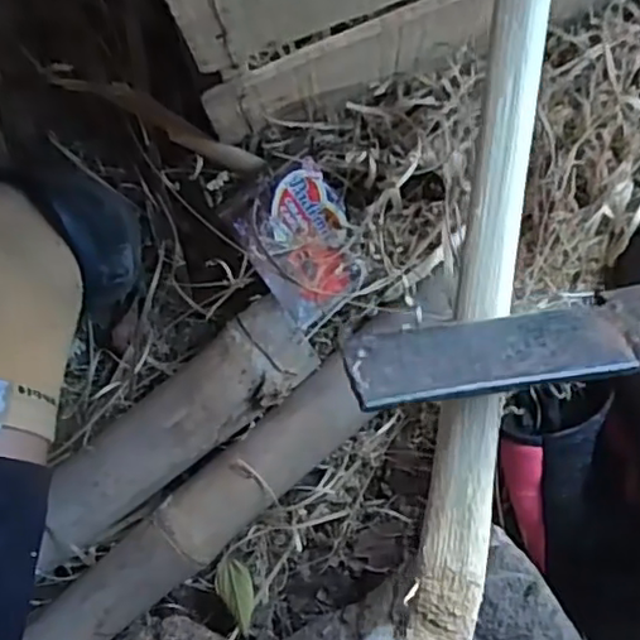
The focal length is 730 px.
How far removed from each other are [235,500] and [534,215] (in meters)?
0.243

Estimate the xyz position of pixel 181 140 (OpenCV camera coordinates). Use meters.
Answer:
(-0.086, -0.103, 0.469)

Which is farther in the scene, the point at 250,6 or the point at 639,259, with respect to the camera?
the point at 639,259

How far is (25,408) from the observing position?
15.53 inches

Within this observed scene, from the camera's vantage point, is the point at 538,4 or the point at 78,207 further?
the point at 78,207

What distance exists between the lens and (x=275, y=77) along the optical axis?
415 mm

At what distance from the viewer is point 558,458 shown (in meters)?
0.419

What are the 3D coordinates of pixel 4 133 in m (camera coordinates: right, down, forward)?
(-0.213, -0.120, 0.508)

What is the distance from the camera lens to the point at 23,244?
411 mm

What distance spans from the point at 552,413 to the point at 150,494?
0.248 meters

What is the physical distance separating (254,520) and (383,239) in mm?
190

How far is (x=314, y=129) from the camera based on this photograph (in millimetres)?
468

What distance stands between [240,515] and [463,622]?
0.213 metres

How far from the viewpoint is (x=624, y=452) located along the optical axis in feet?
1.443

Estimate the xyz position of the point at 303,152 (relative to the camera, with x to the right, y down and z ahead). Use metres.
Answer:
(-0.012, -0.094, 0.465)

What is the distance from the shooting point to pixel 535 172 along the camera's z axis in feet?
1.524

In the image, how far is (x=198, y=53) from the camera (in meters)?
0.350

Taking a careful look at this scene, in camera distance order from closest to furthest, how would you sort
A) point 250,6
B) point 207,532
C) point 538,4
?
point 538,4, point 250,6, point 207,532

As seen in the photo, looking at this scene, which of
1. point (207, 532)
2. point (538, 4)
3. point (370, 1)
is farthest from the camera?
point (207, 532)

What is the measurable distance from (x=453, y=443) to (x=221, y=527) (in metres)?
0.218

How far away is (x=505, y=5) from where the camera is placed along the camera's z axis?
287 millimetres

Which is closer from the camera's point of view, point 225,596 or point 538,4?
point 538,4

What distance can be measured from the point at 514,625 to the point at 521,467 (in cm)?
9.5
